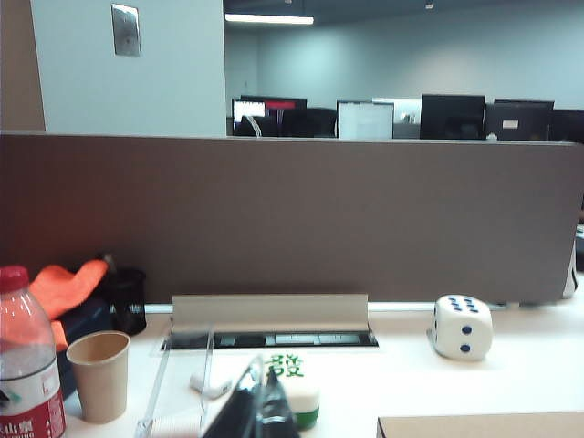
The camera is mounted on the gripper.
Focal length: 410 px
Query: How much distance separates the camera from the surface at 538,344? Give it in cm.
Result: ~73.4 centimeters
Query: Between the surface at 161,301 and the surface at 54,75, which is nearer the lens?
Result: The surface at 161,301
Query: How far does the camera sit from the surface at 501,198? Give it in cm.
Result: ~79.2 centimeters
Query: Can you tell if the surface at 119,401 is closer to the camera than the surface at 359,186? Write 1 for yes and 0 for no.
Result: 1
